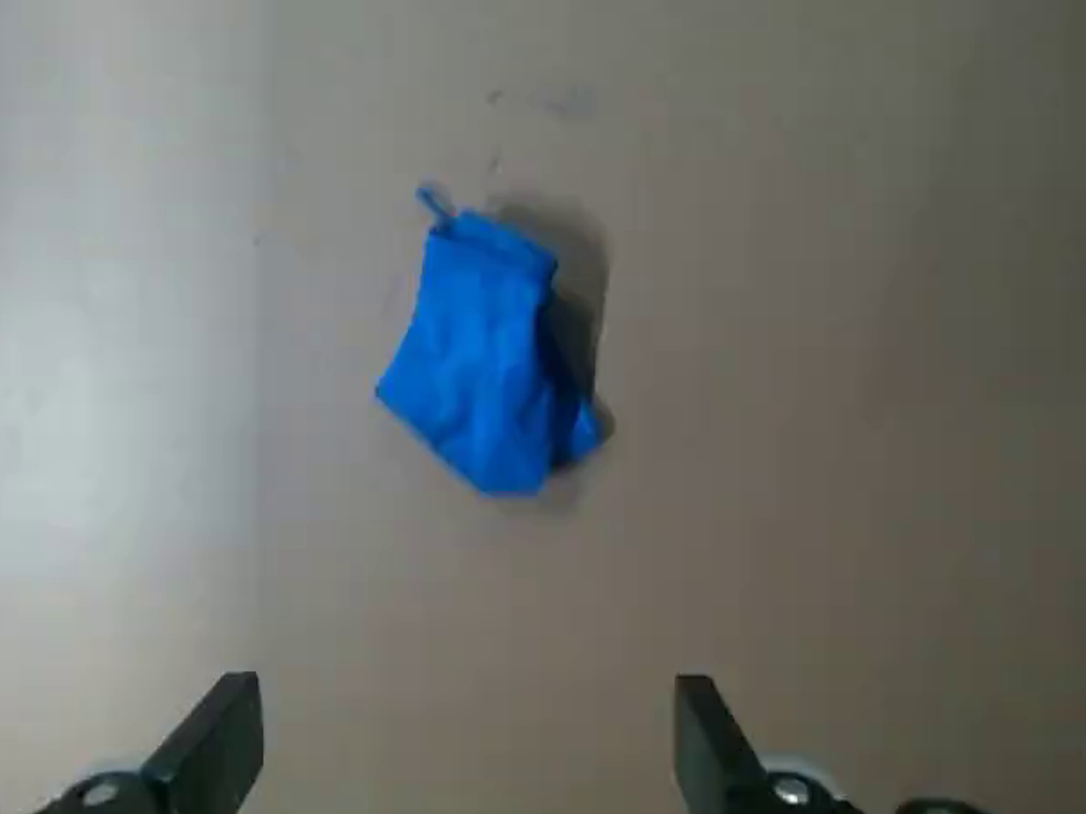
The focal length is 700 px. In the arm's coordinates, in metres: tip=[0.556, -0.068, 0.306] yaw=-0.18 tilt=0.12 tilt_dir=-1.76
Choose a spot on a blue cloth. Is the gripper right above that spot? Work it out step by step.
Blue cloth: pixel (478, 379)
Going straight down, the gripper lands at: (497, 426)
Error right in the picture ≈ -0.010 m
Error up in the picture ≈ 0.028 m
Picture right, in the arm's axes = (cos(yaw), sin(yaw)) = (cos(-0.18), sin(-0.18)) = (0.984, -0.179)
Picture up, in the arm's axes = (-sin(yaw), cos(yaw)) = (0.179, 0.984)
Move = error right · picture right + error up · picture up = -0.010 · (0.984, -0.179) + 0.028 · (0.179, 0.984) = (-0.005, 0.029) m
Target = tip + move = (0.556, -0.068) + (-0.005, 0.029) = (0.551, -0.039) m
Distance to move = √((-0.005)² + 0.029²) = 0.029 m
Lined up (within 0.02 m)? 0.029 ≥ 0.02, so no
